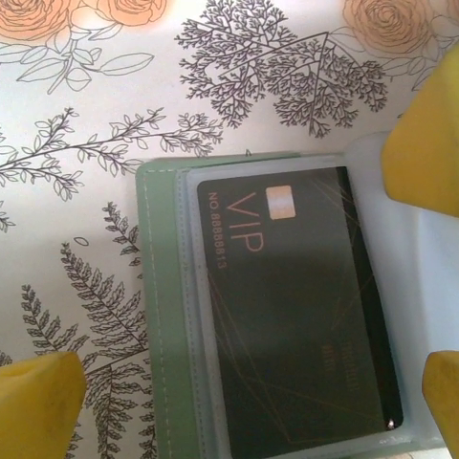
Query: Lateral shift needed to align the end effector with the open card holder at (157, 316)?
Result: 1.3 inches left
Query: What's the approach distance from the fingertips to the open card holder at (157, 316)?
Result: ~0.9 inches
Query: Give the distance from the end effector fingertips to the VIP card at (295, 316).
Result: ~1.0 inches
